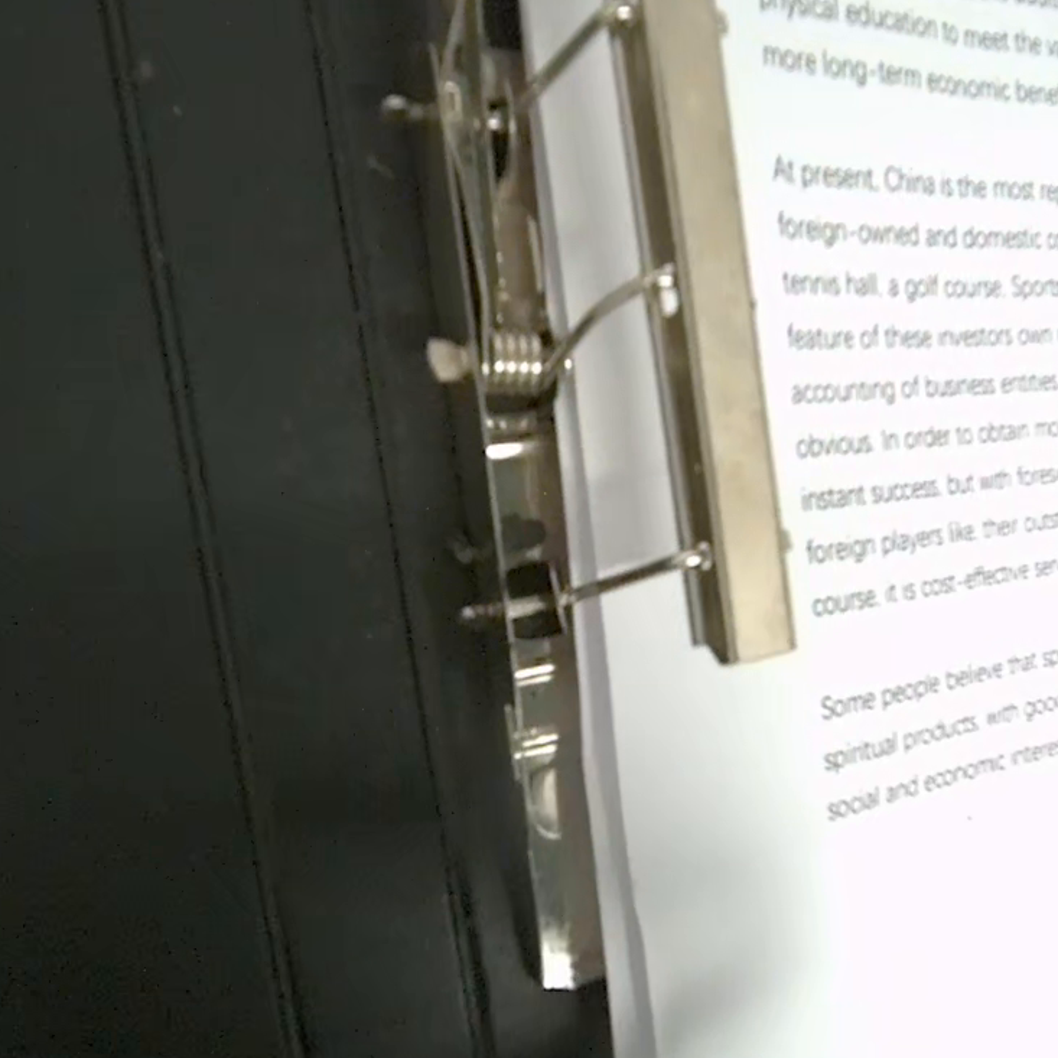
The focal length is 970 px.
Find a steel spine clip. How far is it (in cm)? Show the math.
Pixel: (660, 19)
Endpoints: (471, 400), (760, 366)
Apparent span = sqrt((760 - 471)^2 + (400 - 366)^2) = 291 px
Real span: about 3.1 cm
Depth = focal length * real span / apparent span = 970 * 3.1 / 291 = 10.3 cm
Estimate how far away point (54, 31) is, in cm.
8.9
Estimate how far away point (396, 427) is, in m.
0.103
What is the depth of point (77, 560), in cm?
9.1
